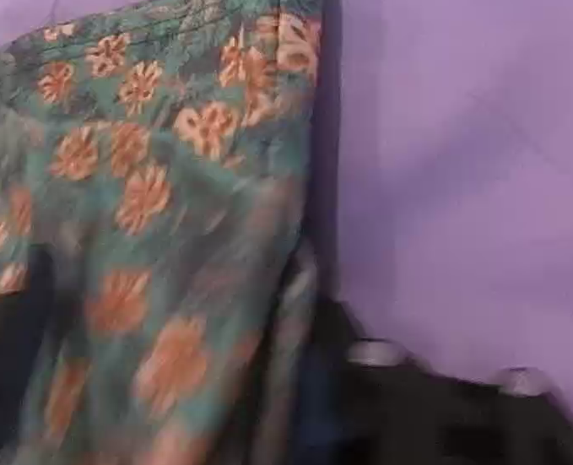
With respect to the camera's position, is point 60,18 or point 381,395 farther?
point 60,18

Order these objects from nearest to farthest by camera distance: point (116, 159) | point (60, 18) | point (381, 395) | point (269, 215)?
point (381, 395) → point (269, 215) → point (116, 159) → point (60, 18)

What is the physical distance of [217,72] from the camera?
0.429 ft

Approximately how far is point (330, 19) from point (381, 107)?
0.033 metres

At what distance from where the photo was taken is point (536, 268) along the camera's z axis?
9.2 centimetres

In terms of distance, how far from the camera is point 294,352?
0.095m

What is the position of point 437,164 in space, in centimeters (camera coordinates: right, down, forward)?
(3.3, -1.3, 10.9)

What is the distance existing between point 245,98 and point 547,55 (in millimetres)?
74

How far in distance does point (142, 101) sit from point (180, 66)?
15 millimetres

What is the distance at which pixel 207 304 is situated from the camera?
0.327ft

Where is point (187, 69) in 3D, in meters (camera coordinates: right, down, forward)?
(-0.027, -0.046, 0.140)

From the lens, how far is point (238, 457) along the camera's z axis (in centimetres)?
9.0

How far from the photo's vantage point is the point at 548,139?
3.89 inches

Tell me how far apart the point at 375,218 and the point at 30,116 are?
12.6cm

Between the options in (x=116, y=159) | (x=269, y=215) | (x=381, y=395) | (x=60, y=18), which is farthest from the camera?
(x=60, y=18)

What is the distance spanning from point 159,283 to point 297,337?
0.107 ft

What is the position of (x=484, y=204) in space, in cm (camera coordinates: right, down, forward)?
(4.1, -0.4, 10.1)

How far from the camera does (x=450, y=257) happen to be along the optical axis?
0.101 meters

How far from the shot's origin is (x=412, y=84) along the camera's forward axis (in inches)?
4.61

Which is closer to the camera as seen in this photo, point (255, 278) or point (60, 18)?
point (255, 278)

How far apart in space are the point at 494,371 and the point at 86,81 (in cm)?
14.9

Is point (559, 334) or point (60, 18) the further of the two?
point (60, 18)

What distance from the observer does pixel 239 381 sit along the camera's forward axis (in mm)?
91
